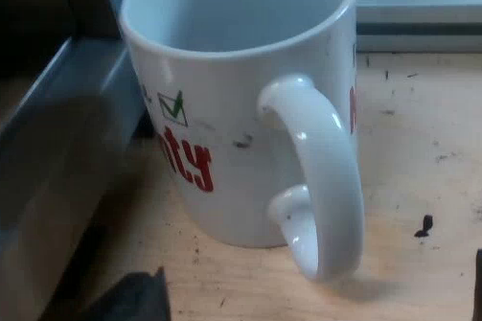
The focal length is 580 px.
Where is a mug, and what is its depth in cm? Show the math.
Pixel: (214, 163)
Endpoints: (151, 116), (354, 108)
Span in pixels = √((354 − 151)² + (116 − 108)²) = 203 px
Physical span ≈ 7.4 cm
Depth = focal length × physical span / span in pixels = 580 × 7.4 / 203 = 21.1 cm
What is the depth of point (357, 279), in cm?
22.6
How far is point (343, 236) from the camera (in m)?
0.179
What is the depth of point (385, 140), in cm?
28.4
